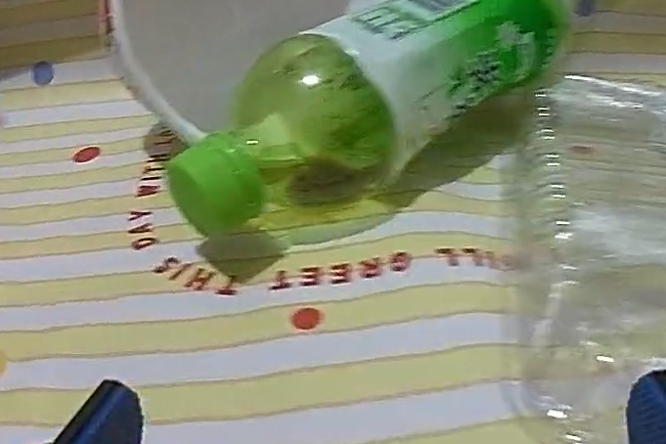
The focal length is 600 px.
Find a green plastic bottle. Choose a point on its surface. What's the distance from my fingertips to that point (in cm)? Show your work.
Where the fingertips would meet: at (381, 376), depth ≈ 13.1 cm
Green plastic bottle: at (337, 105), depth ≈ 20.1 cm
Forward = object depth − fingertip depth = 20.1 − 13.1 = 7.0 cm
Right of the fingertips ≈ -1.5 cm
Down from the fingertips ≈ -7.3 cm
Straight-line distance = √(forward² + right² + down²) = √(7.0² + (-1.5)² + (-7.3)²) = 10.2 cm
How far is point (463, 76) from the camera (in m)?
0.231
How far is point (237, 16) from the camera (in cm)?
27.1
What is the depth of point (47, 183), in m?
0.256
